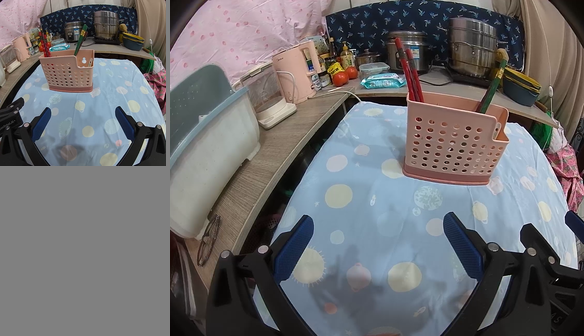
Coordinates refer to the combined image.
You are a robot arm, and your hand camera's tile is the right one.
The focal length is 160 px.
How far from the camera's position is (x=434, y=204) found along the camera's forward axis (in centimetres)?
25.5

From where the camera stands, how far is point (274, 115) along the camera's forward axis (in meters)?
0.451

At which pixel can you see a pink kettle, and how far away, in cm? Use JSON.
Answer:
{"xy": [297, 72], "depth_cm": 48.1}

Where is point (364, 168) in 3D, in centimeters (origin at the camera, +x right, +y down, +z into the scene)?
(-2.5, 0.0, 32.2)

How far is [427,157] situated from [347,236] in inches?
7.22

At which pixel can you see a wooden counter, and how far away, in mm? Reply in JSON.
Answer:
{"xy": [273, 160], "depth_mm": 314}

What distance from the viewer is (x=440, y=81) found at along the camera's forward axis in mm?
662

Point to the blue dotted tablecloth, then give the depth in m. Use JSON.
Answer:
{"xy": [389, 206], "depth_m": 0.260}

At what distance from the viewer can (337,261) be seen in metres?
0.203

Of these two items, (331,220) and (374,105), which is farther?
(374,105)

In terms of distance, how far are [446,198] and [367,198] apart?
0.459 ft

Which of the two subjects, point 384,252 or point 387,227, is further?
point 387,227

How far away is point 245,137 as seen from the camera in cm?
28.3

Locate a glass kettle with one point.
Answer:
(266, 100)

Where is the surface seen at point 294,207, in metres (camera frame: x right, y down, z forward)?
(-0.159, 0.077, 0.273)

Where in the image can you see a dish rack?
(203, 134)

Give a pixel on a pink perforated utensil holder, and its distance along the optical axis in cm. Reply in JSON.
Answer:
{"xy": [451, 144], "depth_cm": 22.7}

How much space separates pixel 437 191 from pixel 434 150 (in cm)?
7.7

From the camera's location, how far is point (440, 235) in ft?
0.711

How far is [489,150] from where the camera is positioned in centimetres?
21.6

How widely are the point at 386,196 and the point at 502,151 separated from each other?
22.6 cm

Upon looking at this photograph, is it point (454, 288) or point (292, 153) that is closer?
point (454, 288)

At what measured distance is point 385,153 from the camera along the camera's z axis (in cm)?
34.8
